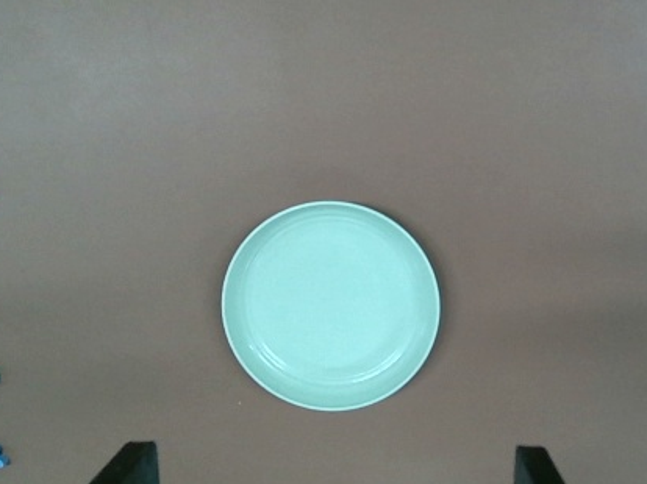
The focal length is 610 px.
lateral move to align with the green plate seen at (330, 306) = 34 mm left.
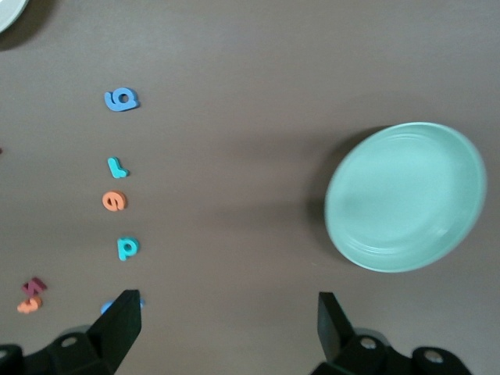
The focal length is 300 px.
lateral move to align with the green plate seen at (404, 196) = 211 mm right.
